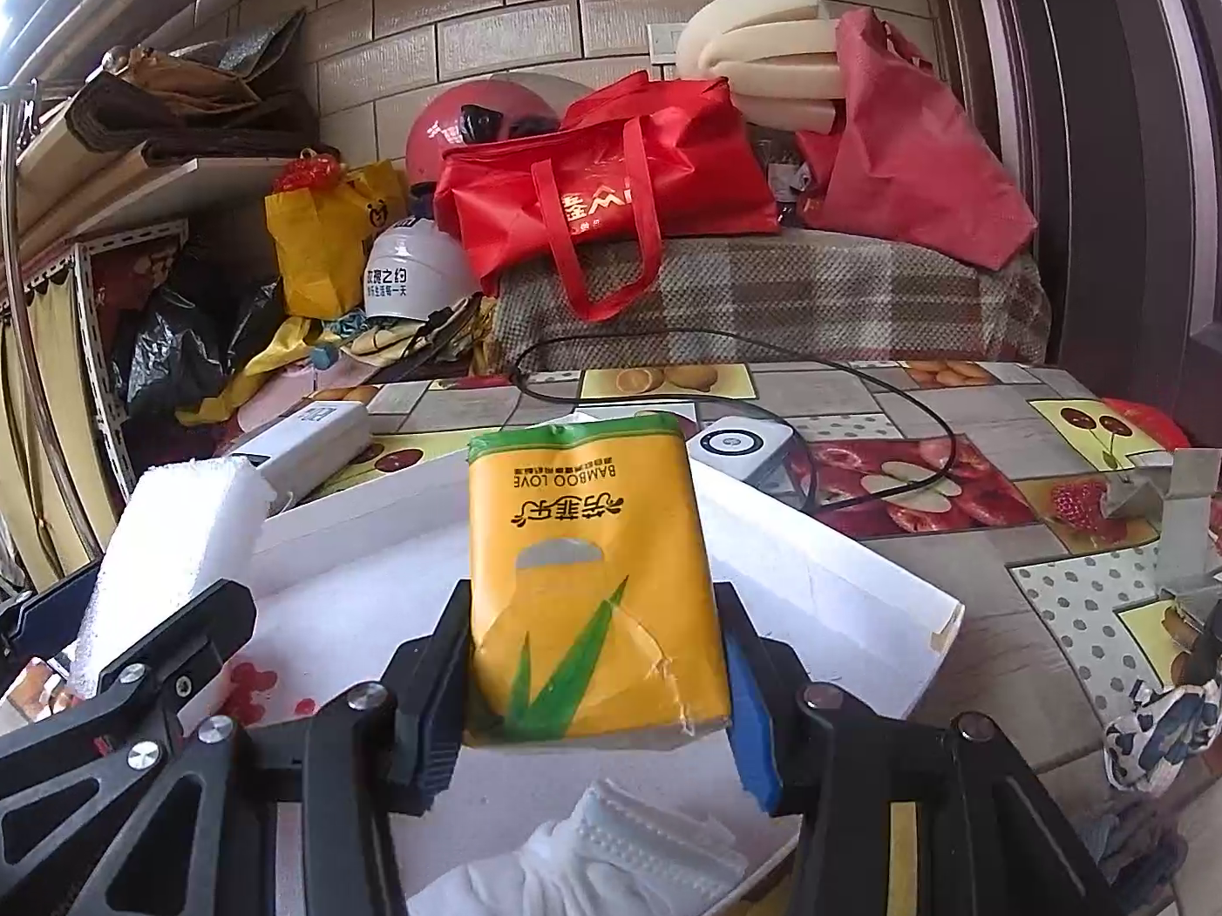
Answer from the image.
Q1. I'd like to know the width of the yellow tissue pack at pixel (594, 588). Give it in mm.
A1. approximately 48 millimeters

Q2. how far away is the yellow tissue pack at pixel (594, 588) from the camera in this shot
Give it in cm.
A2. approximately 10.1 centimeters

